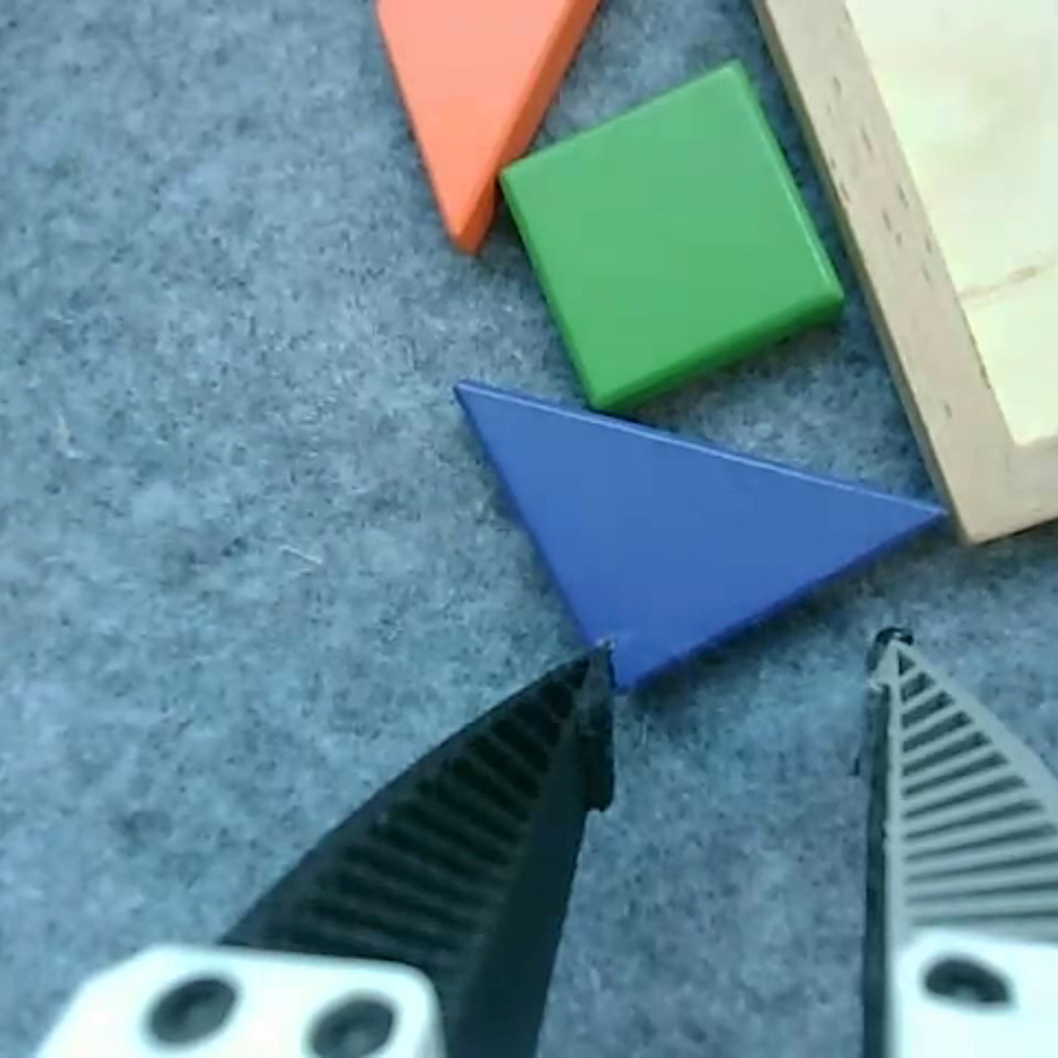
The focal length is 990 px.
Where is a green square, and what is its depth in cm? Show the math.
Position in the image: (673, 232)
Endpoints: (544, 294), (796, 183)
Apparent size = √((796 - 544)² + (294 - 183)²) = 275 px
Physical size ≈ 3.5 cm
Depth = focal length × physical size / apparent size = 990 × 3.5 / 275 = 12.6 cm
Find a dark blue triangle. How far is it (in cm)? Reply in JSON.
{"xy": [686, 532], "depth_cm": 12.3}
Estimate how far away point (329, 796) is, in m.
0.135
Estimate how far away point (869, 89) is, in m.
0.126
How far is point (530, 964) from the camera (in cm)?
9.5
